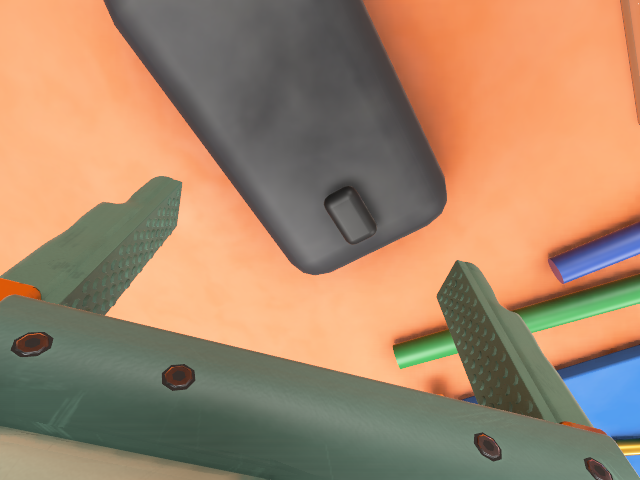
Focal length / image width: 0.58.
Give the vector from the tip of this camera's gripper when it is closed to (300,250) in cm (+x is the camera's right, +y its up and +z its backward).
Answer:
(-1.0, -0.5, -5.4)

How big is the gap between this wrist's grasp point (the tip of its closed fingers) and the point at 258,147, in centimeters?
5.9

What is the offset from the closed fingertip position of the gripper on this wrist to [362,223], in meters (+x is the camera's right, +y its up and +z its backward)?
(0.021, 0.009, -0.033)

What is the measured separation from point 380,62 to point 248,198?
91 mm

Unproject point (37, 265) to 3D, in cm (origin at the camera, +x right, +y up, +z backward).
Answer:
(-6.2, -0.6, -8.4)

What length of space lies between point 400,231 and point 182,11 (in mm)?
140

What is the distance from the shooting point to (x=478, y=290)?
5.36 inches

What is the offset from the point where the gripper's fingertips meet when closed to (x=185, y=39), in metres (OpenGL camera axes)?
(-0.055, 0.085, -0.005)

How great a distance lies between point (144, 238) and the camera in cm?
11.7

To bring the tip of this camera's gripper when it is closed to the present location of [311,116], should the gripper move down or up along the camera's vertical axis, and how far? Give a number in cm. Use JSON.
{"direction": "up", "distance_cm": 5.7}

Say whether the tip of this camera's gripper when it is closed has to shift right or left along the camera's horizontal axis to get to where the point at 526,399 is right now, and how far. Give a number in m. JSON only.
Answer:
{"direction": "right", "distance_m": 0.054}

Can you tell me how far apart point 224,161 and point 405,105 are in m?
0.09

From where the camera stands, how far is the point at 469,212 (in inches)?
9.25

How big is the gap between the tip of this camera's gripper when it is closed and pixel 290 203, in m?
0.05

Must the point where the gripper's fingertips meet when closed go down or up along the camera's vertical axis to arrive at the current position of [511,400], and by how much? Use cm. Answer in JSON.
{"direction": "down", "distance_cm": 4.2}

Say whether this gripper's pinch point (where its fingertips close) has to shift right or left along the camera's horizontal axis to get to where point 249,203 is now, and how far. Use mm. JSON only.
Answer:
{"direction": "left", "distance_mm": 37}

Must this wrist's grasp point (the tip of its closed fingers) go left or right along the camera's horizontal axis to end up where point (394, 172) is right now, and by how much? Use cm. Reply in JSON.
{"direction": "right", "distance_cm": 3.7}

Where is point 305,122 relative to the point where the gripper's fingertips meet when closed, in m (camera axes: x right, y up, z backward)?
(-0.006, 0.055, -0.020)

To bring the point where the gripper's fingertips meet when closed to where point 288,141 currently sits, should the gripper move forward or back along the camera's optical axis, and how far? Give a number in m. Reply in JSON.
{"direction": "forward", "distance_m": 0.024}

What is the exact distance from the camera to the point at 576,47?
191 mm
